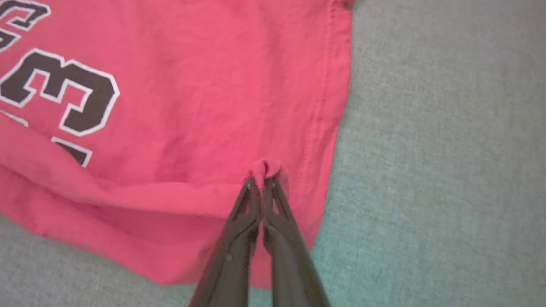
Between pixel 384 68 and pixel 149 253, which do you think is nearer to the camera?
pixel 149 253

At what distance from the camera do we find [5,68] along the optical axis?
0.473 ft

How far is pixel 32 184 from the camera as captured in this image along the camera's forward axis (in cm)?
12.4

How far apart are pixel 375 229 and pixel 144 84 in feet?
0.526

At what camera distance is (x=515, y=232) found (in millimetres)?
142

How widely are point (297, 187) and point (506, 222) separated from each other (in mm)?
126

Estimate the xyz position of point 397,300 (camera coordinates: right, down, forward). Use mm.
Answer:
(68, 80, 130)

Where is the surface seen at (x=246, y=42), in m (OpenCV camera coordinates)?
(-0.017, -0.070, 0.155)

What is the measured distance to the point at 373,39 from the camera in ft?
0.557

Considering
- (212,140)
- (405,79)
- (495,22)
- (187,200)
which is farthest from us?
(495,22)

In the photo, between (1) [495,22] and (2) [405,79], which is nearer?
(2) [405,79]

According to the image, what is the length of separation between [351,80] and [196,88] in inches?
3.84

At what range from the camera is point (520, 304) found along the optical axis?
0.132 m

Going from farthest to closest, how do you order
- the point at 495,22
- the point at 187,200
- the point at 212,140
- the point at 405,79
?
the point at 495,22, the point at 405,79, the point at 212,140, the point at 187,200

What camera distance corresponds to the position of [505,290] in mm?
134

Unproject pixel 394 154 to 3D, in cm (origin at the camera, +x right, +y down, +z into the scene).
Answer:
(7.2, 0.1, 14.8)

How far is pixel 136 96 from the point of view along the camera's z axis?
0.143 m

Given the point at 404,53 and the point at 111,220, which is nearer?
the point at 111,220

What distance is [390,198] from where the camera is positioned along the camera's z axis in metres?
0.142

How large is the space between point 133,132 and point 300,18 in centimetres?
12.9

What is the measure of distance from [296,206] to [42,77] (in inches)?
7.02

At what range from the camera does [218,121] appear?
143mm

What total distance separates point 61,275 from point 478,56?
11.86 inches
